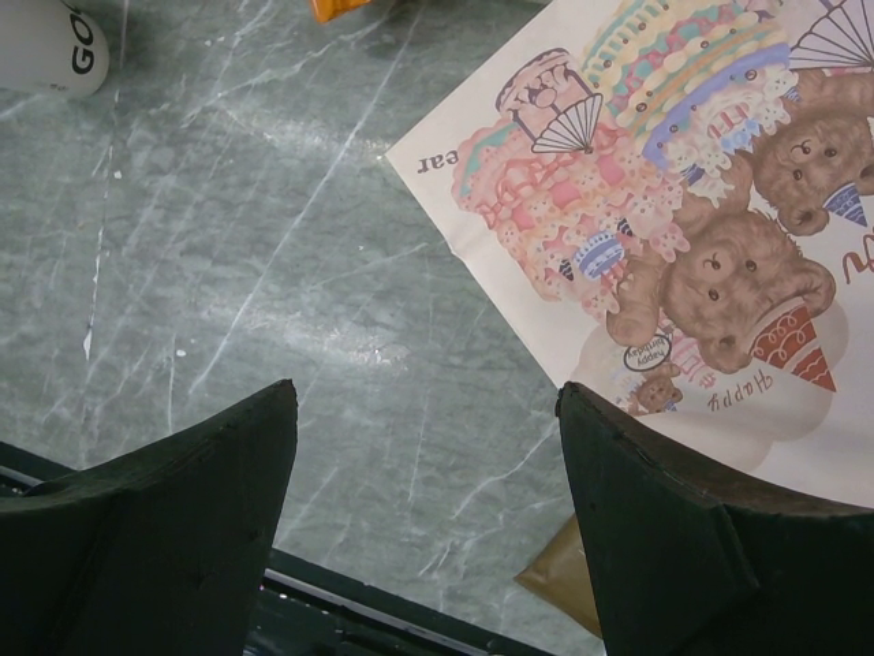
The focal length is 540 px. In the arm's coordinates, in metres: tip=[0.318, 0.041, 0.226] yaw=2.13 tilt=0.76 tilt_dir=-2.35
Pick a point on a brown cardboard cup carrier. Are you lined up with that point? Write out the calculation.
Brown cardboard cup carrier: at (556, 577)
Spot straight below the gripper: (513, 306)
Error right in the image: about 0.034 m
Error up in the image: about -0.174 m
Image right, in the arm's axes = (cos(yaw), sin(yaw)) = (cos(2.13), sin(2.13)) = (-0.531, 0.848)
Image up, in the arm's axes = (-sin(yaw), cos(yaw)) = (-0.848, -0.531)
Move = error right * image right + error up * image up = 0.034 * (-0.531, 0.848) + (-0.174) * (-0.848, -0.531) = (0.129, 0.121) m
Target = tip + move = (0.318, 0.041) + (0.129, 0.121) = (0.447, 0.162) m
Length of the move = sqrt(0.129^2 + 0.121^2) = 0.177 m
Lined up (within 0.02 m)? 0.177 >= 0.02, so no
